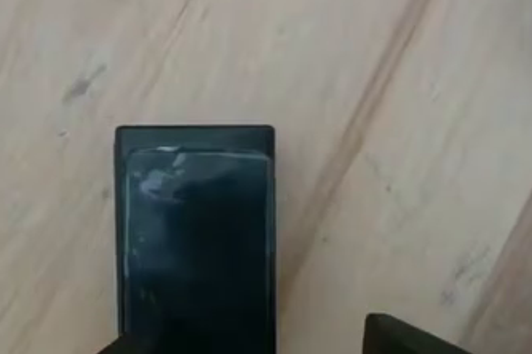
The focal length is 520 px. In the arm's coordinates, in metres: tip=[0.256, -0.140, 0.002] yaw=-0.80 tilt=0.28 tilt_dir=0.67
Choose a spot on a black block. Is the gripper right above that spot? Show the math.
Black block: at (195, 265)
Going straight down, the gripper lands at: (264, 331)
Gap right in the image ≈ -0.014 m
Gap up in the image ≈ 0.015 m
Image right, in the arm's axes = (cos(yaw), sin(yaw)) = (cos(-0.80), sin(-0.80)) = (0.697, -0.717)
Image up, in the arm's axes = (-sin(yaw), cos(yaw)) = (0.717, 0.697)
Move = gap right × image right + gap up × image up = -0.014 × (0.697, -0.717) + 0.015 × (0.717, 0.697) = (0.001, 0.020) m
Goal = tip + move = (0.256, -0.140) + (0.001, 0.020) = (0.257, -0.120) m
Distance to move = √(0.001² + 0.020²) = 0.02002 m
Lined up (within 0.02 m)? 0.02002 ≥ 0.02, so no
